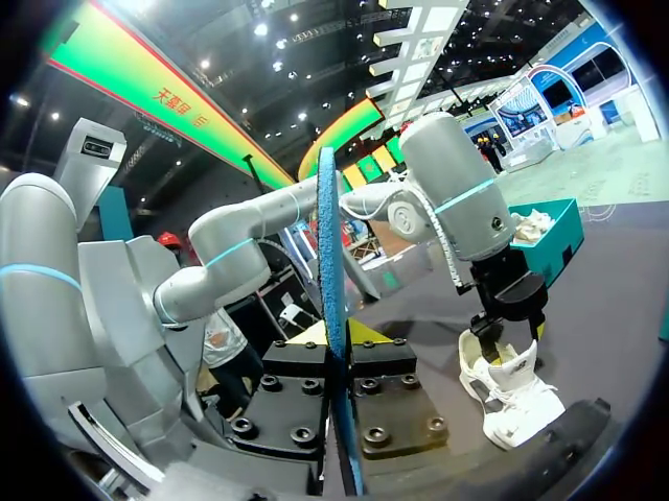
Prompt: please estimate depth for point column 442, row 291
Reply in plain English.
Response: It's about 0.8 metres away.

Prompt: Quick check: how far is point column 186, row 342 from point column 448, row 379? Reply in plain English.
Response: Looks like 0.6 metres.

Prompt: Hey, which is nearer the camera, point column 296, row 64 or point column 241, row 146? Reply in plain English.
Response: I'd say point column 296, row 64.

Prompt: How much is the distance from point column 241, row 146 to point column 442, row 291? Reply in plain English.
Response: It comes to 6.9 metres.

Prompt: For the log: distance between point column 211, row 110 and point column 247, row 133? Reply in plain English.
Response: Roughly 1.6 metres in a straight line.

